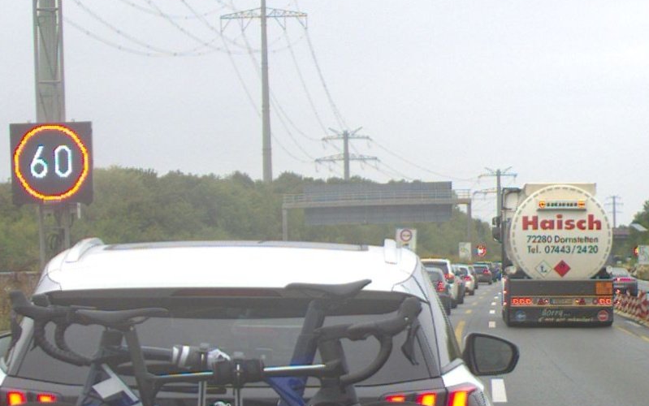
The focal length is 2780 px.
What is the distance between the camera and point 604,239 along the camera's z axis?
6443 centimetres

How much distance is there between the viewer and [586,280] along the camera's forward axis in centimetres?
6435

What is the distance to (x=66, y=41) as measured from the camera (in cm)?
3863

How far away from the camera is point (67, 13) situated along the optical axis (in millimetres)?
38643

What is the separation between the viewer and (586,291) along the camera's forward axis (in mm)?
64314

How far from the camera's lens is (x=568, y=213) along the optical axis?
64.4 metres

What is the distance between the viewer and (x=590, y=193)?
212 feet

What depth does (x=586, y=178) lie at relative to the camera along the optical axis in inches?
2547

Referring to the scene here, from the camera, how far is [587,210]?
64.3 m
